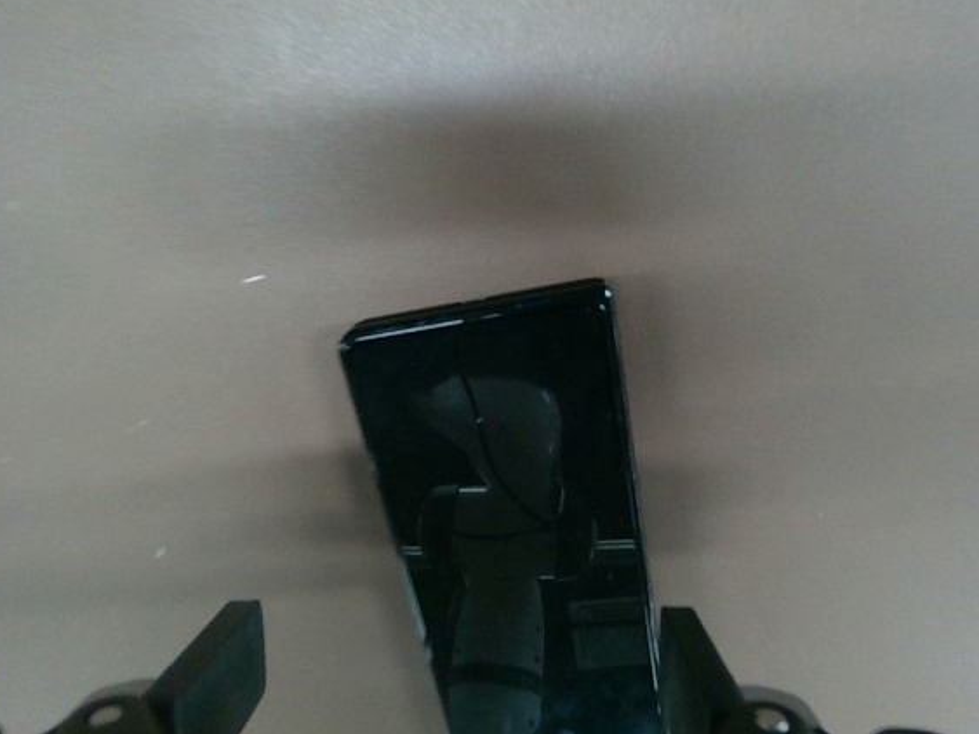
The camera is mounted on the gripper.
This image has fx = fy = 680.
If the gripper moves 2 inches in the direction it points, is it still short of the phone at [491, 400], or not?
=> No.
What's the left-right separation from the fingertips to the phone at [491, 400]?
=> 0.2 inches to the right, more or less.
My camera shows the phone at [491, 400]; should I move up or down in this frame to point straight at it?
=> Direction: up.
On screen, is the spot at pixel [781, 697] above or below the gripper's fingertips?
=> The spot at pixel [781, 697] appears below the gripper's fingertips in the frame.
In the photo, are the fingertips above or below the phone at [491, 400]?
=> The fingertips appear below the phone at [491, 400] in the photo.
